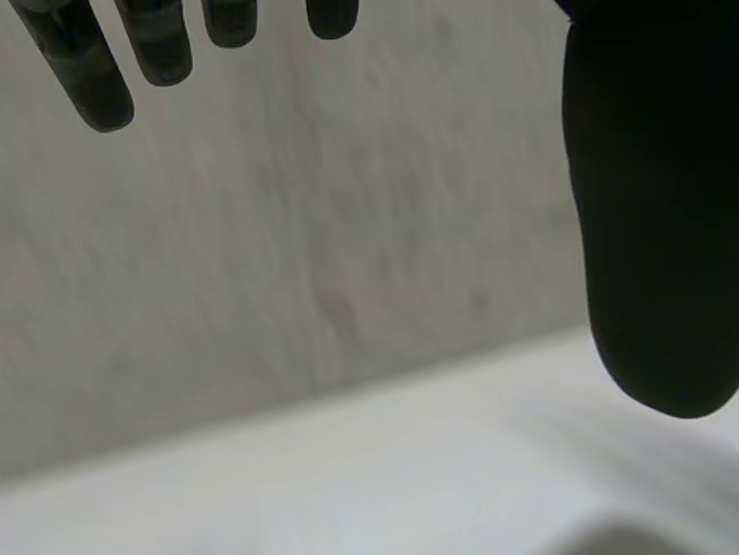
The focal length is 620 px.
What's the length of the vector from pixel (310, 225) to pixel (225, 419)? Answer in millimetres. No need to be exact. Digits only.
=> 233
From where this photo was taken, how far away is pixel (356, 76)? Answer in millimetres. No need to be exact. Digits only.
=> 668
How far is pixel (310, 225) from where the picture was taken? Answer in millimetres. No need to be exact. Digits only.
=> 676
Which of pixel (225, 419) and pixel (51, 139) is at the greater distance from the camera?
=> pixel (225, 419)
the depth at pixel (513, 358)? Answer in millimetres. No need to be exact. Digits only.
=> 760
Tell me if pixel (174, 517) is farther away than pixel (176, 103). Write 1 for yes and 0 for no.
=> 0
